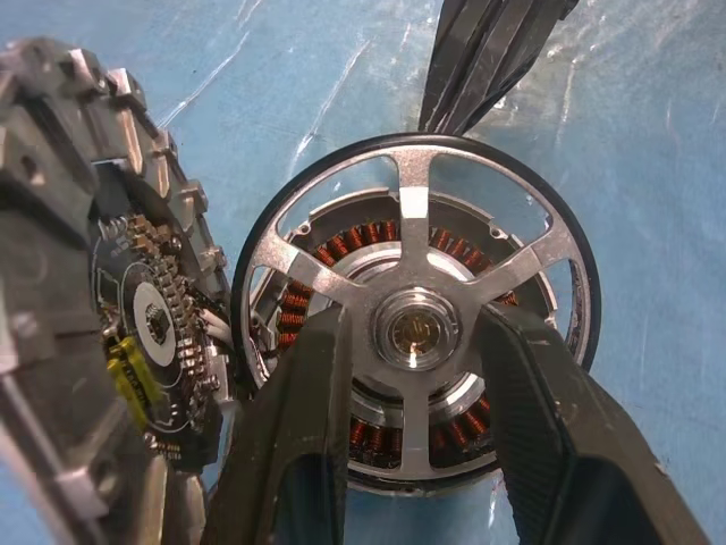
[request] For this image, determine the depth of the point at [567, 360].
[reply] It's about 70mm away.
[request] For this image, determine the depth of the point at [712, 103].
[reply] It's about 224mm away.
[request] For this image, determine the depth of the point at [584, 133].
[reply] It's about 213mm away.
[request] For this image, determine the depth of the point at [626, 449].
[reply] It's about 58mm away.
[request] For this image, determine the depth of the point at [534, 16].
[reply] It's about 130mm away.
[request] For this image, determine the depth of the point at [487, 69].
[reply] It's about 129mm away.
